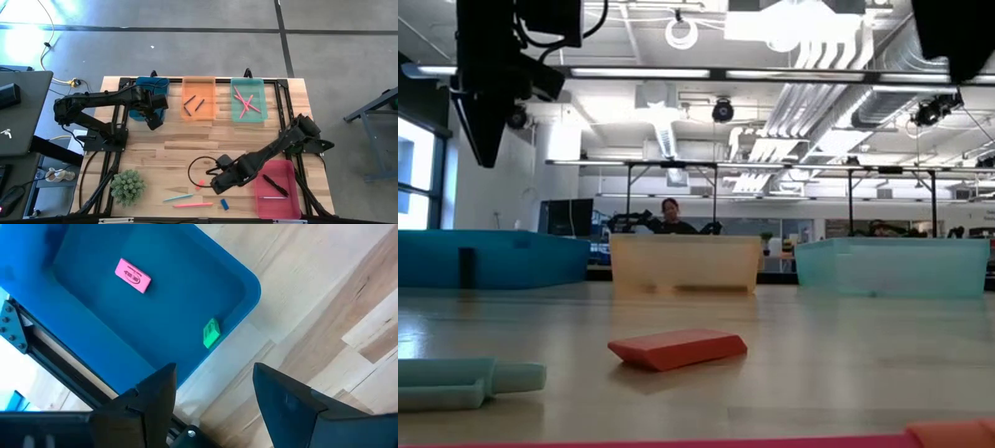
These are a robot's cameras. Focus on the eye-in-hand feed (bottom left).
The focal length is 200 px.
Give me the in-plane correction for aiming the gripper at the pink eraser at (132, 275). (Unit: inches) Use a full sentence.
You point straight at the pink eraser at (132, 275) after moving 3.7 in to the left and 1.7 in up.

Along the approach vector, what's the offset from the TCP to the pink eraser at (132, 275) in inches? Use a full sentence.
Ignoring sideways offset, the pink eraser at (132, 275) is ahead of the fingertips along the tool axis by 6.4 in.

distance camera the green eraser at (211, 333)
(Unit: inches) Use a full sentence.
From where the picture was taken, the green eraser at (211, 333) is about 8.2 in away.

